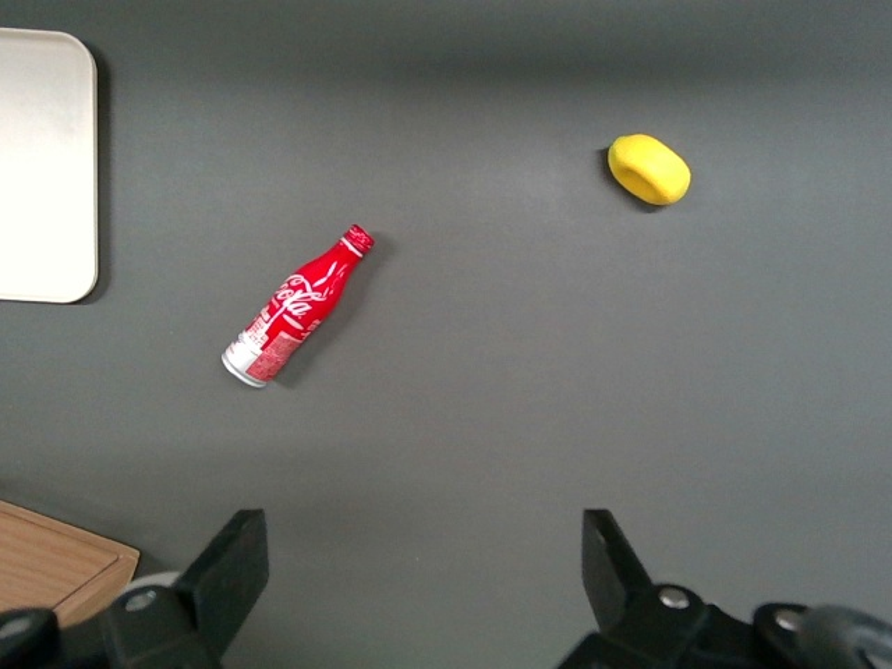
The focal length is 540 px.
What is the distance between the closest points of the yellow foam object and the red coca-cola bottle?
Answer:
~23.9 centimeters
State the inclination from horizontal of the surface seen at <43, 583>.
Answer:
~76°
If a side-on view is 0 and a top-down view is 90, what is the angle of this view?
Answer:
~85°
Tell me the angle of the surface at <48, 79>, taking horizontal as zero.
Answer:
~1°
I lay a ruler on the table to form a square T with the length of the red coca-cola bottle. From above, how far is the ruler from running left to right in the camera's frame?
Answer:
~40°
